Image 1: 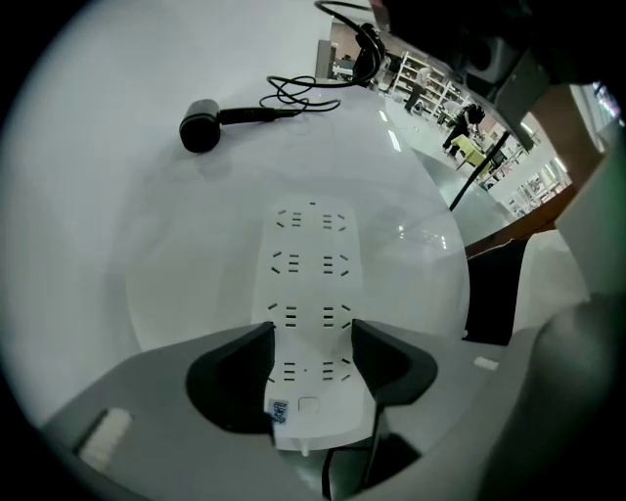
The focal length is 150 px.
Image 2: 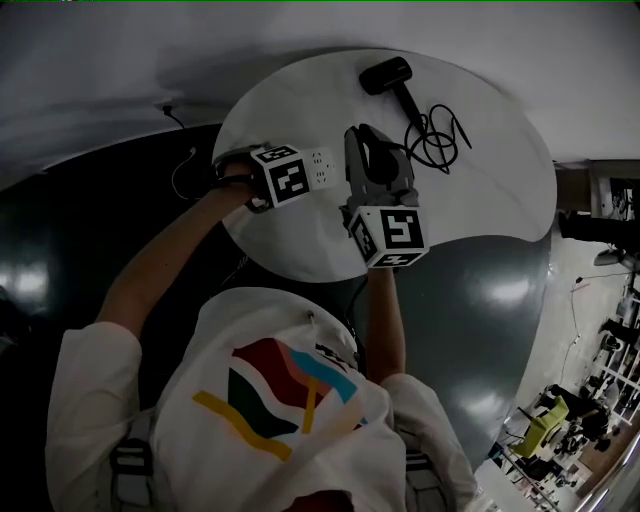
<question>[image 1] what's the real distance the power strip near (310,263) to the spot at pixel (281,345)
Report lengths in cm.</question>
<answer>6.4 cm</answer>
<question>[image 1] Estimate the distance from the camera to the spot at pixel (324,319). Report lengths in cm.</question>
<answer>9.9 cm</answer>
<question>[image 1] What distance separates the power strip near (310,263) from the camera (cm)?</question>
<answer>10.9 cm</answer>
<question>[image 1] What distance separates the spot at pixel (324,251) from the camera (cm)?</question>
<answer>11.2 cm</answer>
